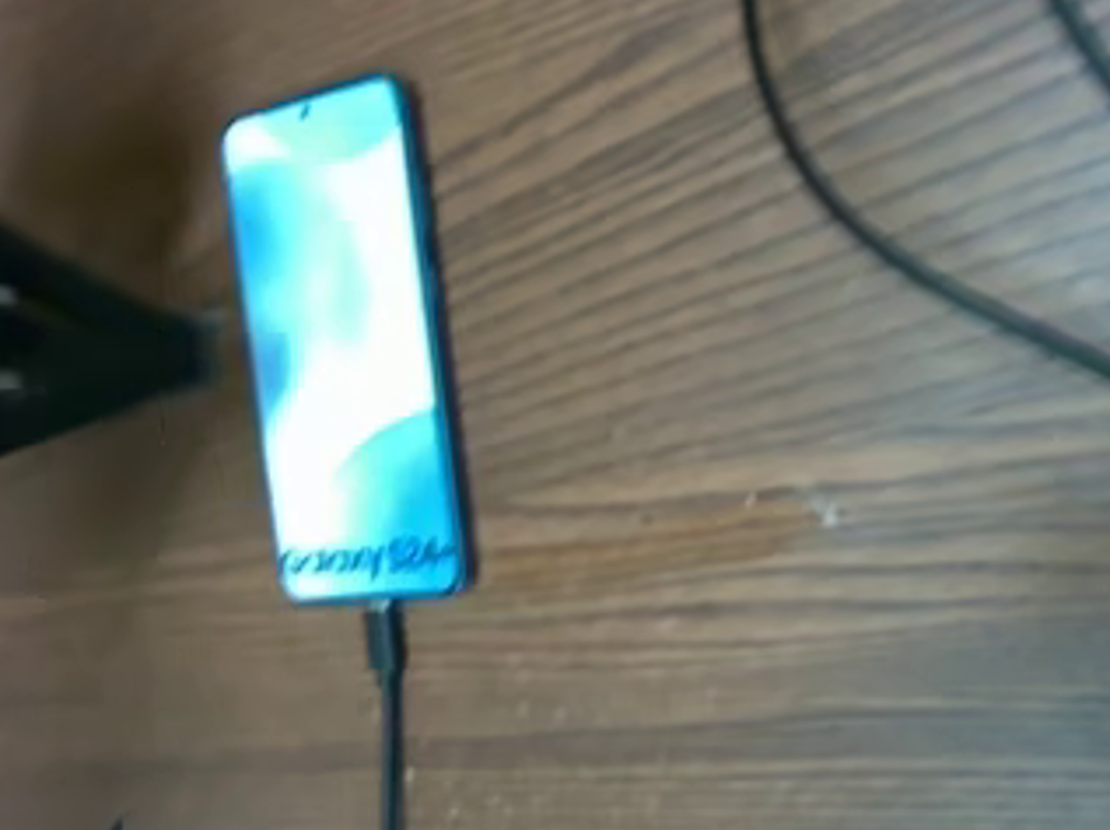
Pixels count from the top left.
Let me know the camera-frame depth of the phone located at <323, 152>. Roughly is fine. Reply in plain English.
The depth of the phone located at <323, 152> is 35 centimetres.
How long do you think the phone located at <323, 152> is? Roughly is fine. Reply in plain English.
Based on the photo, the length of the phone located at <323, 152> is estimated at 16 centimetres.
